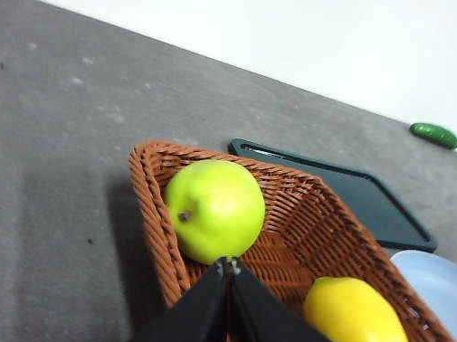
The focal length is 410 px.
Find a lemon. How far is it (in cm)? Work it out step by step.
Location: (345, 308)
Opposite edges: (304, 313), (395, 313)
Apparent size = 395 - 304 = 91 px
Physical size: about 5.6 cm
Depth = focal length * physical size / apparent size = 410 * 5.6 / 91 = 25.2 cm
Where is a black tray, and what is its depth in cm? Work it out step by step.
Location: (395, 228)
Opposite edges: (277, 149), (436, 246)
Apparent size = sqrt((436 - 277)^2 + (246 - 149)^2) = 186 px
Physical size: about 24.0 cm
Depth = focal length * physical size / apparent size = 410 * 24.0 / 186 = 52.9 cm
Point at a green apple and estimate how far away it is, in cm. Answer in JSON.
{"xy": [214, 200], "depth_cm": 25.6}
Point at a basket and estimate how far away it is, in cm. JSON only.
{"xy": [313, 237], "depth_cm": 36.6}
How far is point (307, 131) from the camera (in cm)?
69.6
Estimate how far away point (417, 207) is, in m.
0.634
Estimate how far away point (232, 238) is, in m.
0.262
